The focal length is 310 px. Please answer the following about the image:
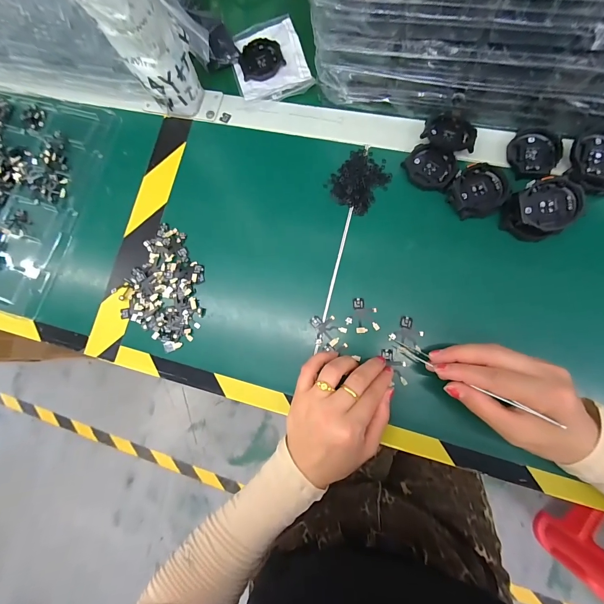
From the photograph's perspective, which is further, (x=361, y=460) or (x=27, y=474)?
(x=27, y=474)

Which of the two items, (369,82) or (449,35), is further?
(369,82)

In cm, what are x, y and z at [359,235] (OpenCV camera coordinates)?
(6.1, -7.1, 33.1)

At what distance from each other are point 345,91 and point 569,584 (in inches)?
55.14

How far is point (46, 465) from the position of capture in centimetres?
115.1

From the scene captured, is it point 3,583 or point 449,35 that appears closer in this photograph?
point 449,35

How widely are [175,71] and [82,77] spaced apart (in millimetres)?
148

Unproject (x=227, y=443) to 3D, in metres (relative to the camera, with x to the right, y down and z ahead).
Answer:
(-0.256, 0.490, 1.068)

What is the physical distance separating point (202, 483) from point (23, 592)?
81.4 centimetres

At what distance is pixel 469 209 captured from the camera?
30.4 centimetres

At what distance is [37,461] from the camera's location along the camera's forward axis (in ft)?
3.812

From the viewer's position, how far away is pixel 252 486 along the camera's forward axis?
29.7cm

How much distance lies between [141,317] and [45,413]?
122.8cm

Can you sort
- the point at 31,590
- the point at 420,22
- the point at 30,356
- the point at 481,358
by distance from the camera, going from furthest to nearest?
the point at 31,590, the point at 30,356, the point at 420,22, the point at 481,358

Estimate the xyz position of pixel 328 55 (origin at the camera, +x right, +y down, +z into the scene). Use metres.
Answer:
(0.027, -0.246, 0.308)

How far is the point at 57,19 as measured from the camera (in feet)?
1.277

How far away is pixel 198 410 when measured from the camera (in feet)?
3.588

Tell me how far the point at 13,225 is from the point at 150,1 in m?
0.299

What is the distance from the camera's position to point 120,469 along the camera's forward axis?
109.1 cm

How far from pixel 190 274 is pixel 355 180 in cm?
20.5

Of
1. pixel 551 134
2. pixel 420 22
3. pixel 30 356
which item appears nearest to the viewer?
pixel 420 22

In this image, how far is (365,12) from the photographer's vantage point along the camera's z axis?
270 mm

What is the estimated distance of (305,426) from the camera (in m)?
0.270
